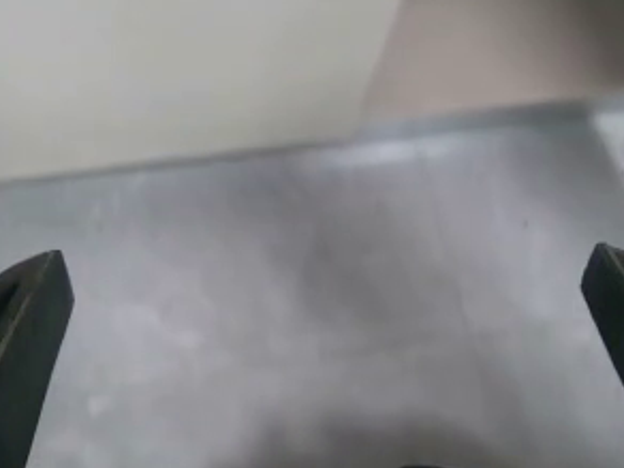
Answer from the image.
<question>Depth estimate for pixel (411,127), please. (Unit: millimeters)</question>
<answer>852 millimeters</answer>
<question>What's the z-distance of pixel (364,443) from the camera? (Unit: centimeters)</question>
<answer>75.7 centimeters</answer>
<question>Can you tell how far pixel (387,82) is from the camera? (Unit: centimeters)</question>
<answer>77.3 centimeters</answer>
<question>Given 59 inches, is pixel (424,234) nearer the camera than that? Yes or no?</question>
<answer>Yes</answer>
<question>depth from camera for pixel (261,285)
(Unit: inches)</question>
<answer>31.4 inches</answer>
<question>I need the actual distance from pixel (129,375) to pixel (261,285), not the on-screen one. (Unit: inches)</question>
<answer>7.0 inches</answer>
